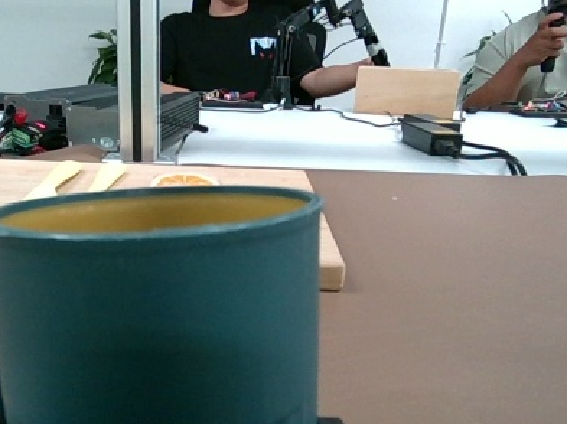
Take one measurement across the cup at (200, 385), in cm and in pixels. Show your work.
Actual size: about 6.4 cm
Edges: (0, 385), (316, 385)
Size in the image = 316 - 0 = 316 px
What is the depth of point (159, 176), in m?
0.482
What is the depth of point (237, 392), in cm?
10.0
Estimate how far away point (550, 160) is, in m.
0.762
